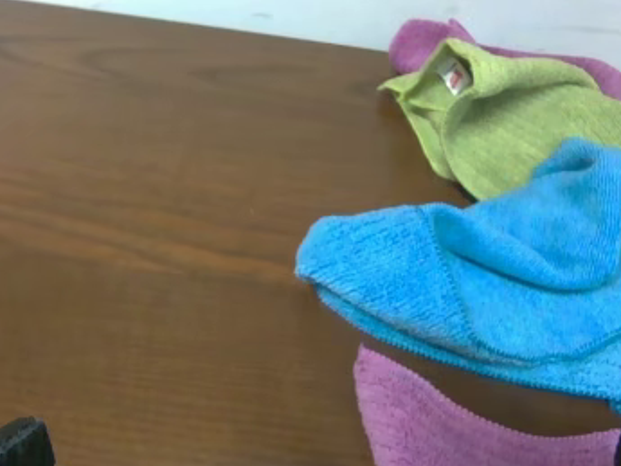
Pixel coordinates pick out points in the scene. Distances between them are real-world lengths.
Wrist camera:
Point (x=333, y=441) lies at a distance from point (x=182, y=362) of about 83 mm.
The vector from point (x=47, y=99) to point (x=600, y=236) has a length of 403 mm.
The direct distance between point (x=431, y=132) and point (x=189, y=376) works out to 276 mm.
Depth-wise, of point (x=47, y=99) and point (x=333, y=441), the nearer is point (x=333, y=441).
